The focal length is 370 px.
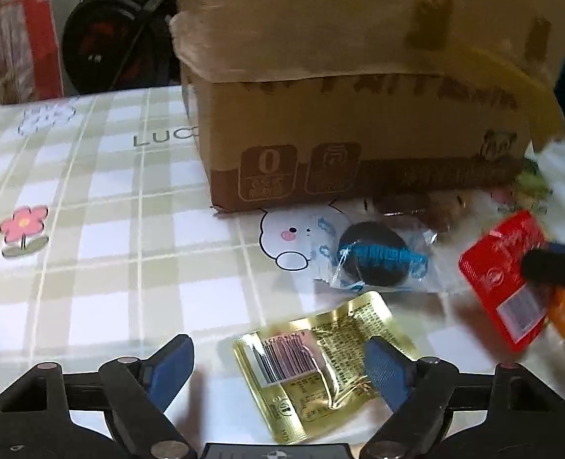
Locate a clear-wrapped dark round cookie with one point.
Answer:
[377, 254]

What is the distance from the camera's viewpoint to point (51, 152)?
274mm

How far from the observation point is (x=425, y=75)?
0.190m

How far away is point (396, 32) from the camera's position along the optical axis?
161mm

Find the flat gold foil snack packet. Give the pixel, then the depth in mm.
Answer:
[310,380], 147 mm

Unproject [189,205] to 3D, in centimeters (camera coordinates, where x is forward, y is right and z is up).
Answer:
(23.5, -6.1, 1.6)

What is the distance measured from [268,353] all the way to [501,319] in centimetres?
12.0

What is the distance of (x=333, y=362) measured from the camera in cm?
15.4

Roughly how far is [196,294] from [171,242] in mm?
42

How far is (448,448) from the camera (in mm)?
54

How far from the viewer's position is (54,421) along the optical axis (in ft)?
0.190

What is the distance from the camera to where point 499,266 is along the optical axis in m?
0.170

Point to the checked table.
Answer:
(98, 217)

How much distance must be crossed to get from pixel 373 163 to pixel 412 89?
0.184ft

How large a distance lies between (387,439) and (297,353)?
0.097m

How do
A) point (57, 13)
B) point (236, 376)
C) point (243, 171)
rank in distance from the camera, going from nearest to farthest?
1. point (236, 376)
2. point (243, 171)
3. point (57, 13)

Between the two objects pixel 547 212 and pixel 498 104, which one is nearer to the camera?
pixel 498 104

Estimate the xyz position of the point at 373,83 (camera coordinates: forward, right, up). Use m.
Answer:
(0.186, 0.050, 0.080)

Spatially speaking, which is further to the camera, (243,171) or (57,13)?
(57,13)

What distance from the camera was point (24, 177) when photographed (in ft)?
0.809
